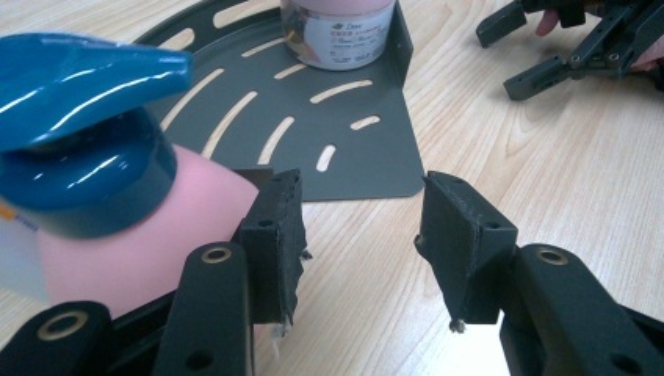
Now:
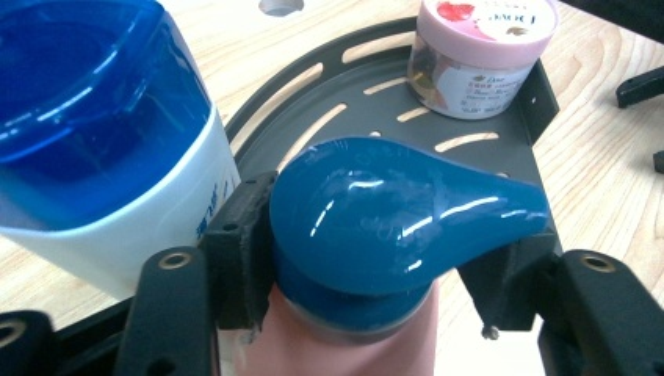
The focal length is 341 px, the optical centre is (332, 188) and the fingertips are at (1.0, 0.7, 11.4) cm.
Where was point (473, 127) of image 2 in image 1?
[348, 77]
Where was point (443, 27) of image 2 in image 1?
out of view
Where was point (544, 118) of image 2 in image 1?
[406, 59]
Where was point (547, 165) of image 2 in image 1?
[416, 104]
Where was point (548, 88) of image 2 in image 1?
[404, 28]
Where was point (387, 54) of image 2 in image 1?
[262, 16]
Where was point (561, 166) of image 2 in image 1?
[429, 104]
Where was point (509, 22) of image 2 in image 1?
out of view
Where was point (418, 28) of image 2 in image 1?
out of view
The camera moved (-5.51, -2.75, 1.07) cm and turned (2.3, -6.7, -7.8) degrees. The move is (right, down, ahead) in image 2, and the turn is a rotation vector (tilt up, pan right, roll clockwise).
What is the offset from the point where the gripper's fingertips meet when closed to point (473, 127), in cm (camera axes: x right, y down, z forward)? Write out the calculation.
Match in image 1: (348, 77)
Lens distortion: small
With the camera's turn undone = (348, 77) rotated by (-2.3, 6.7, 7.8) degrees = (402, 96)
Parallax in x = 402 − 473 = -71 px
Pixels from centre = 402 − 332 = 70 px
Depth = (focal length × move right − pixels from centre × move ahead) / parallax = (341 × (-5.51) − 70 × 1.07) / (-71) = (-1878.91 − 74.9) / (-71) = -1953.81 / (-71) = 27.5 cm
Right of the camera = (x − centre x) × depth / focal length = (473 − 332) × 27.5 / 341 = 11.4 cm
Down from the camera = (y − centre y) × depth / focal length = (127 − 188) × 27.5 / 341 = -4.9 cm
From the fingertips = (right, down, depth) − fingertips = (11.4, -4.9, 27.5) − (1.0, 0.7, 11.4) = (10.4, -5.6, 16.1) cm
Between the fingers? no
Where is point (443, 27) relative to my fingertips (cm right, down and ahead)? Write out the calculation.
Match in image 1: out of view, so can't triangulate
Depth ≈ 22.9 cm
Right of the camera ≈ 7.6 cm
Down from the camera ≈ -10.9 cm
From the fingertips = (right, down, depth) − fingertips = (7.6, -10.9, 22.9) − (1.0, 0.7, 11.4) = (6.6, -11.6, 11.5) cm
Between the fingers? no
